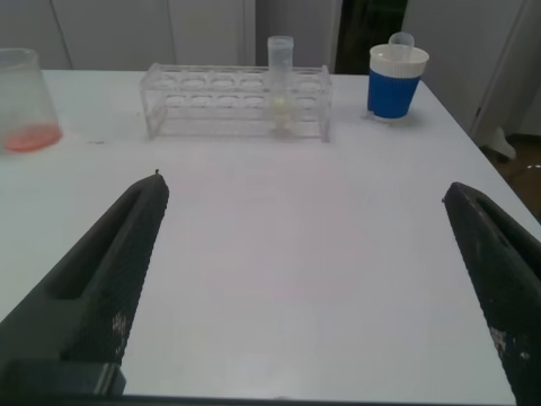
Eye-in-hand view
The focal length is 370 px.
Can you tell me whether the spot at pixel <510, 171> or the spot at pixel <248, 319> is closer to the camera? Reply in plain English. Comparing how far the spot at pixel <510, 171> and the spot at pixel <248, 319> are from the camera, the nearer is the spot at pixel <248, 319>.
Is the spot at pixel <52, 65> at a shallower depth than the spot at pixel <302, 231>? no
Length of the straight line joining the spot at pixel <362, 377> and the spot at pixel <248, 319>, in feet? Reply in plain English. The estimated distance from the spot at pixel <248, 319> to the spot at pixel <362, 377> is 0.3 feet.
